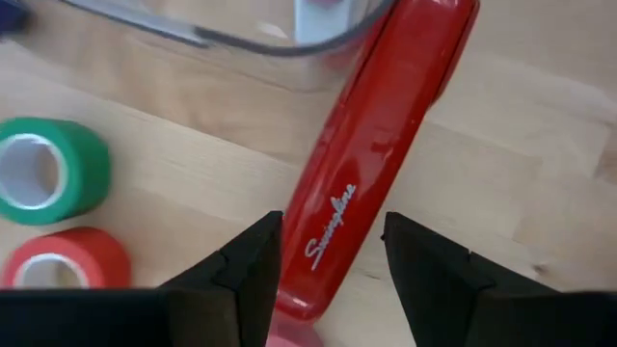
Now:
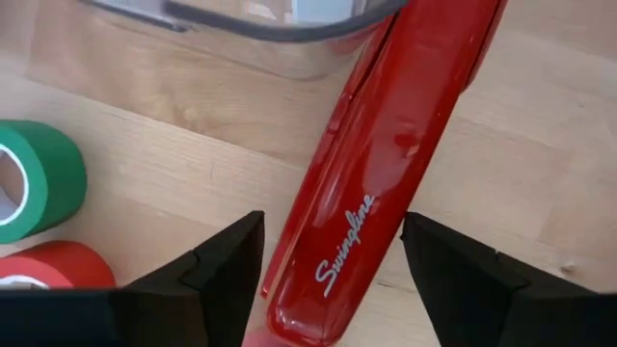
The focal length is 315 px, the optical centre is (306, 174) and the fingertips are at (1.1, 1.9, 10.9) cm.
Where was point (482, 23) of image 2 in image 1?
[449, 43]
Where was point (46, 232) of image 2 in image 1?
[76, 218]
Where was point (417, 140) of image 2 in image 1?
[392, 142]
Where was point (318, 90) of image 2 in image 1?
[315, 100]
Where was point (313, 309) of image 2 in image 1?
[302, 281]
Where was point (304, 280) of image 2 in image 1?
[295, 256]
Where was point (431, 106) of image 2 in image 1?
[404, 111]
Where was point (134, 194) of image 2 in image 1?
[151, 187]
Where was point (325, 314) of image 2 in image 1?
[312, 287]
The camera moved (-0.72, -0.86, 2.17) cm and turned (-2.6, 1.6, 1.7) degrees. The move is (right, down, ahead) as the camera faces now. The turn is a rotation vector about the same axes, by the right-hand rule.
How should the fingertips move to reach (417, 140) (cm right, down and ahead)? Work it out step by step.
Match in image 1: (392, 142)
Lens distortion: small
Without the rotation = (392, 142) rotated by (2.6, -1.6, -1.7) degrees = (382, 125)
Disparity in x = 382 - 417 = -35 px
Pixels from centre = 382 - 306 = 76 px
Depth = (focal length * move right - pixels from centre * move ahead) / disparity = (315 * (-0.72) - 76 * 2.17) / (-35) = (-226.8 - 164.92) / (-35) = -391.72 / (-35) = 11.2 cm
Right of the camera = (x - centre x) * depth / focal length = (417 - 306) * 11.2 / 315 = 3.9 cm
Down from the camera = (y - centre y) * depth / focal length = (140 - 174) * 11.2 / 315 = -1.2 cm
Offset = (right, down, depth) - fingertips = (3.9, -1.2, 11.2) - (1.1, 1.9, 10.9) = (2.8, -3.1, 0.3) cm
Between the fingers? no
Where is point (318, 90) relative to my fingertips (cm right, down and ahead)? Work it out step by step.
Match in image 1: (315, 100)
Lens distortion: small
Without the rotation = (315, 100) rotated by (2.6, -1.6, -1.7) degrees = (304, 85)
Disparity in x = 304 - 318 = -14 px
Pixels from centre = 304 - 306 = -2 px
Depth = (focal length * move right - pixels from centre * move ahead) / disparity = (315 * (-0.72) - (-2) * 2.17) / (-14) = (-226.8 - (-4.34)) / (-14) = -222.46 / (-14) = 15.9 cm
Right of the camera = (x - centre x) * depth / focal length = (318 - 306) * 15.9 / 315 = 0.6 cm
Down from the camera = (y - centre y) * depth / focal length = (90 - 174) * 15.9 / 315 = -4.2 cm
Offset = (right, down, depth) - fingertips = (0.6, -4.2, 15.9) - (1.1, 1.9, 10.9) = (-0.5, -6.1, 5.0) cm
Between the fingers? no
